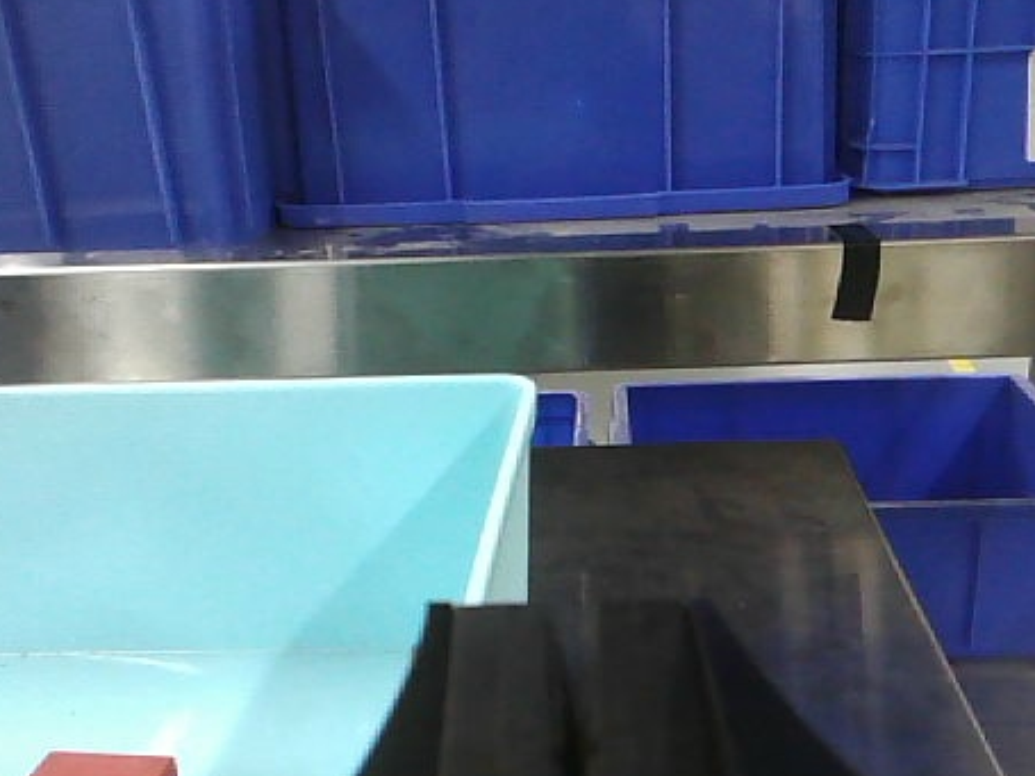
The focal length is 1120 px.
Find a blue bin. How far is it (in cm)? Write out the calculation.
Position in the image: (624, 62)
Edges: (294, 80), (832, 53)
Span in pixels = √((832 − 294)² + (80 − 53)²) = 539 px
True span ≈ 32.1 cm
Distance from the camera = focal length × true span ÷ span in pixels = 1120 × 32.1 ÷ 539 = 66.7 cm
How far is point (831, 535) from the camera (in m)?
0.466
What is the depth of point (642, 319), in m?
0.527
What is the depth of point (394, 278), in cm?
52.3
